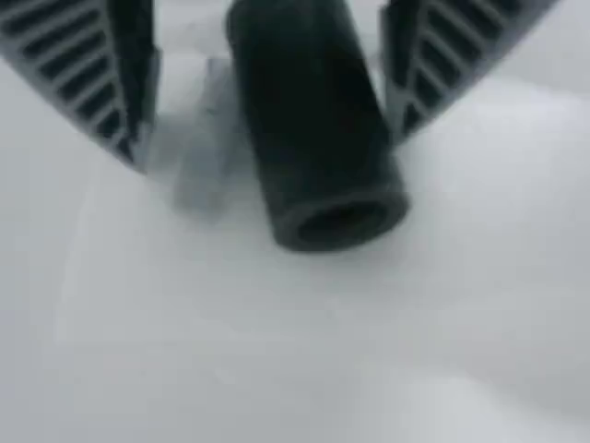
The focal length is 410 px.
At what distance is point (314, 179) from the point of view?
4.06 inches

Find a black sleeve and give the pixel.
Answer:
(313, 138)
